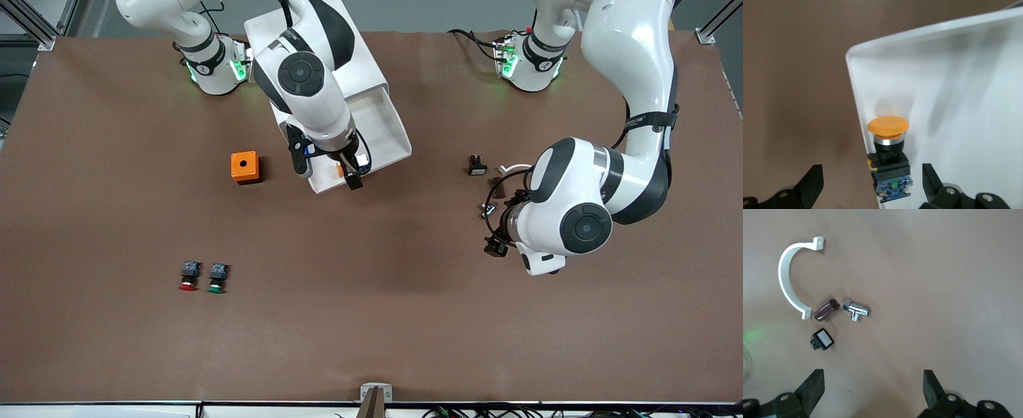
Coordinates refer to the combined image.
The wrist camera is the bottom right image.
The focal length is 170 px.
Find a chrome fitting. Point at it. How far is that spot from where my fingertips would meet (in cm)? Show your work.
Where the fingertips would meet: at (873, 379), depth ≈ 16.4 cm
Chrome fitting: at (855, 310), depth ≈ 37.2 cm
Forward = object depth - fingertip depth = 37.2 - 16.4 = 20.8 cm
Right of the fingertips ≈ -5.2 cm
Down from the fingertips ≈ -7.3 cm
Straight-line distance = √(forward² + right² + down²) = √(20.8² + (-5.2)² + (-7.3)²) = 22.6 cm
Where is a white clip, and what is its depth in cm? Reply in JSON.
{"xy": [784, 274], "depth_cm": 40.3}
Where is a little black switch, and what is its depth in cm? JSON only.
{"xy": [822, 340], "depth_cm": 41.8}
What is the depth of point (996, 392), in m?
0.365
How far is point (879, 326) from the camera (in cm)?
39.1
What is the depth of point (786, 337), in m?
0.490
